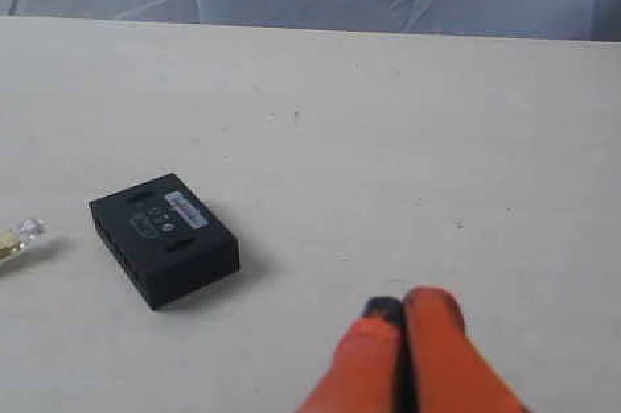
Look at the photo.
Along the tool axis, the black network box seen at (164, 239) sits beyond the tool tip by 22.9 cm.
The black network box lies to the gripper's left.
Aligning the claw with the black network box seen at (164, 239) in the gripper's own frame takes 13.0 cm to the left and 9.0 cm down.
